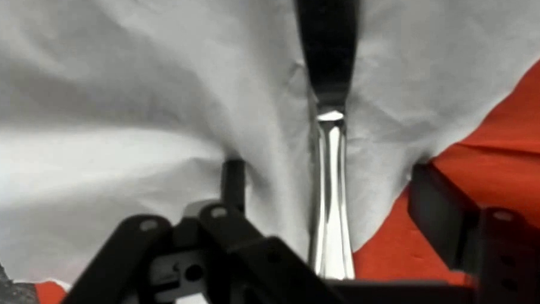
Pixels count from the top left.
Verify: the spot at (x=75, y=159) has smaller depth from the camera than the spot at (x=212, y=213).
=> nope
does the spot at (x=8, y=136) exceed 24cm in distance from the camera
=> nope
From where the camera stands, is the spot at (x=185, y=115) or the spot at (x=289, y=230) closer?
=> the spot at (x=185, y=115)
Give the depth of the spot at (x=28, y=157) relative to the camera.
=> 15.7cm
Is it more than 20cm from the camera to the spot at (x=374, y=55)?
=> nope
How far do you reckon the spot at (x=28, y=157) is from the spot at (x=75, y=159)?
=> 1.8cm
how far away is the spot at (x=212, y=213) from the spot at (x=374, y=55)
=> 7.0cm
